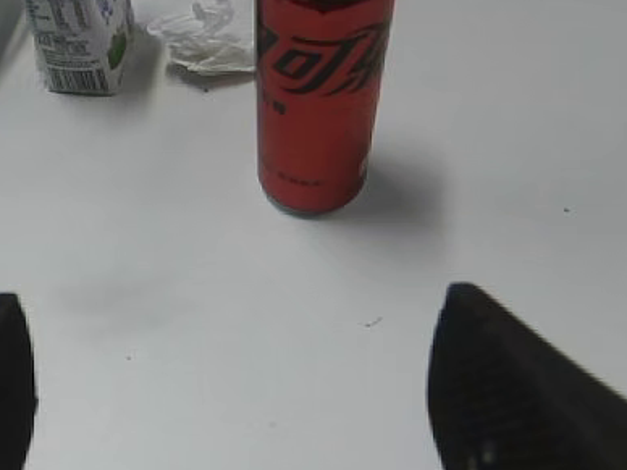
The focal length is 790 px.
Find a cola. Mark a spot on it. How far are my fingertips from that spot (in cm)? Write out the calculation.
Where the fingertips would meet: pixel (236, 354), depth ~ 12.1 cm
Cola: pixel (325, 55), depth ~ 31.3 cm
Forward = object depth - fingertip depth = 31.3 - 12.1 = 19.2 cm
Right of the fingertips ~ 3.3 cm
Down from the fingertips ~ -7.8 cm
Straight-line distance = sqrt(forward**2 + right**2 + down**2) = sqrt(19.2**2 + 3.3**2 + (-7.8)**2) = 21.0 cm
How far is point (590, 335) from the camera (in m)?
0.354
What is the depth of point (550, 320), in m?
0.359
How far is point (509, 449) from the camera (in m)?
0.094
